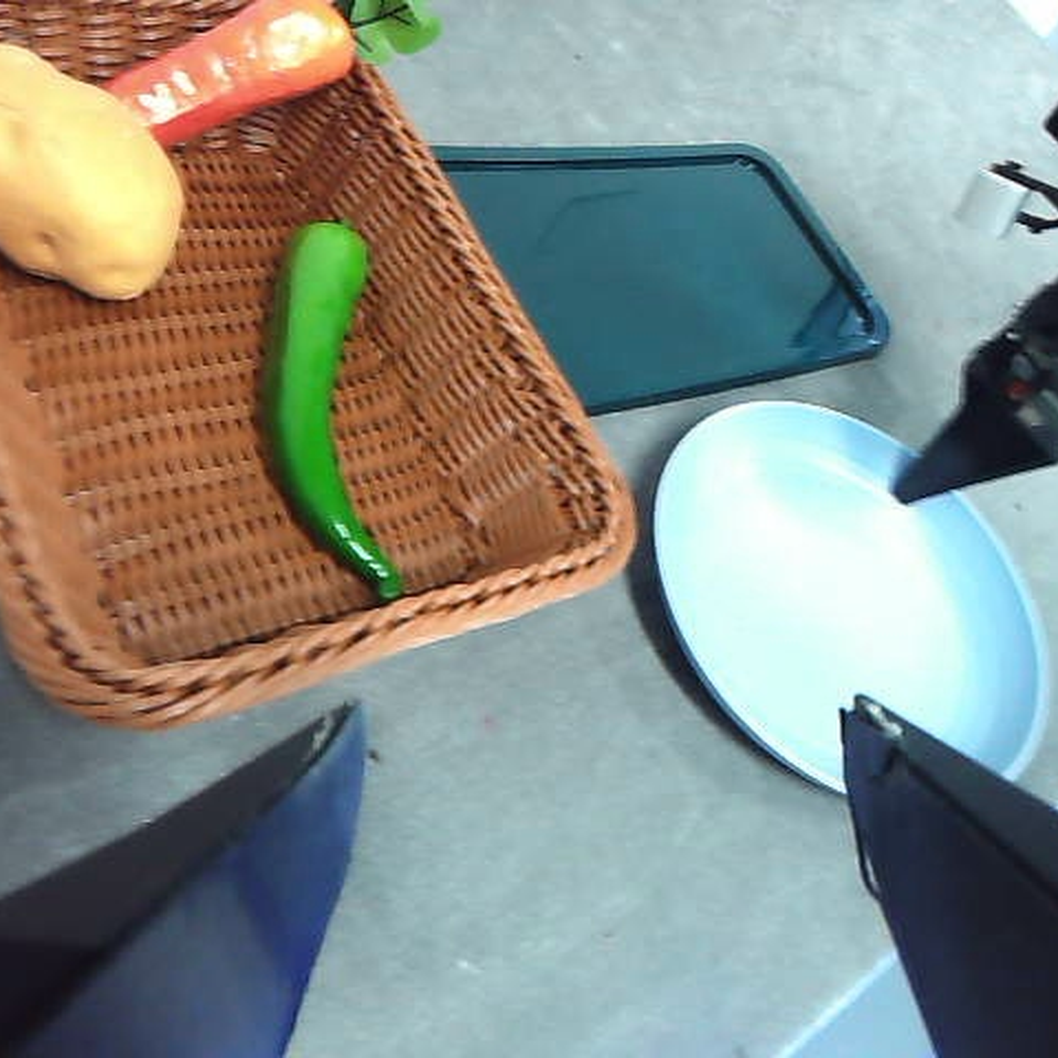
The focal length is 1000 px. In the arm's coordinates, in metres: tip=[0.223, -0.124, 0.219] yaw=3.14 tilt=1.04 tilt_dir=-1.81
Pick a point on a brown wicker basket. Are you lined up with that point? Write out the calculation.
Brown wicker basket: pixel (527, 532)
Where the gripper would land if lowered vertically: (337, 1030)
Offset right in the image ≈ 0.039 m
Offset up in the image ≈ 0.162 m
Image right, in the arm's axes = (cos(yaw), sin(yaw)) = (cos(3.14), sin(3.14)) = (-1.000, 0.002)
Image up, in the arm's axes = (-sin(yaw), cos(yaw)) = (-0.002, -1.000)
Move = offset right × image right + offset up × image up = 0.039 × (-1.000, 0.002) + 0.162 × (-0.002, -1.000) = (-0.039, -0.162) m
Goal = tip + move = (0.223, -0.124) + (-0.039, -0.162) = (0.184, -0.286) m
Length of the move = √((-0.039)² + (-0.162)²) = 0.167 m
Lined up (within 0.02 m)? 0.167 ≥ 0.02, so no
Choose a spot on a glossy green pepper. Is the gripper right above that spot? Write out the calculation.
Glossy green pepper: pixel (309, 397)
Where the gripper would land if lowered vertically: (337, 1030)
Offset right in the image ≈ -0.047 m
Offset up in the image ≈ 0.194 m
Image right, in the arm's axes = (cos(yaw), sin(yaw)) = (cos(3.14), sin(3.14)) = (-1.000, 0.002)
Image up, in the arm's axes = (-sin(yaw), cos(yaw)) = (-0.002, -1.000)
Move = offset right × image right + offset up × image up = -0.047 × (-1.000, 0.002) + 0.194 × (-0.002, -1.000) = (0.047, -0.194) m
Goal = tip + move = (0.223, -0.124) + (0.047, -0.194) = (0.270, -0.318) m
Length of the move = √(0.047² + (-0.194)²) = 0.200 m
Lined up (within 0.02 m)? 0.200 ≥ 0.02, so no
